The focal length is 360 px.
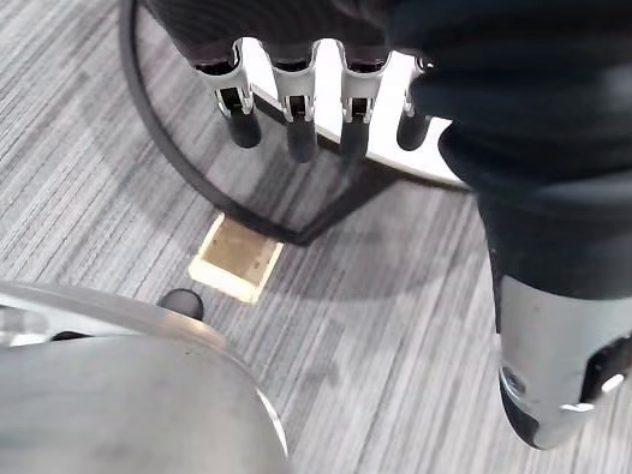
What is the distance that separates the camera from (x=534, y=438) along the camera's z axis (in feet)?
0.473

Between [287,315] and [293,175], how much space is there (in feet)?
0.741

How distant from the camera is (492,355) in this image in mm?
615

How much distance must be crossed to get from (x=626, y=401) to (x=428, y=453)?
0.387 m

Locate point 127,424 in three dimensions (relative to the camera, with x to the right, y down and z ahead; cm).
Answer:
(-6.5, 6.6, 13.1)

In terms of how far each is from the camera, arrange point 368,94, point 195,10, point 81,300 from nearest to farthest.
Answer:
point 195,10, point 368,94, point 81,300

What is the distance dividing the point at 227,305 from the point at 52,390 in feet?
1.341

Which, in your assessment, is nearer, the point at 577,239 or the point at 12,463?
the point at 577,239

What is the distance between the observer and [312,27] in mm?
86

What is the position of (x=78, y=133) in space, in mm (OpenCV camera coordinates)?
(-341, -149, 550)

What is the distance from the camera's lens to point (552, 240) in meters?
0.071

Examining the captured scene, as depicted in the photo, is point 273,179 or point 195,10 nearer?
point 195,10

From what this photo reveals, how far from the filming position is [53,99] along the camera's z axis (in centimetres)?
55.2

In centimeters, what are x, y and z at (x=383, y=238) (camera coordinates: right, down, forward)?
(11.6, 0.2, 61.2)

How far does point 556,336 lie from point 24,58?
0.728m

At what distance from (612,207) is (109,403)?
0.164 metres

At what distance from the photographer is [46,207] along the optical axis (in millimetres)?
526

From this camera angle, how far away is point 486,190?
71 millimetres

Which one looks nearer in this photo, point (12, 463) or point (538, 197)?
point (538, 197)

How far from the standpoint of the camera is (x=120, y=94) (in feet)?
1.874

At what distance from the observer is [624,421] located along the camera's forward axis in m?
0.612

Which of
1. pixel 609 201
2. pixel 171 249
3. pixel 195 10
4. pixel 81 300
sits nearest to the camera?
pixel 609 201
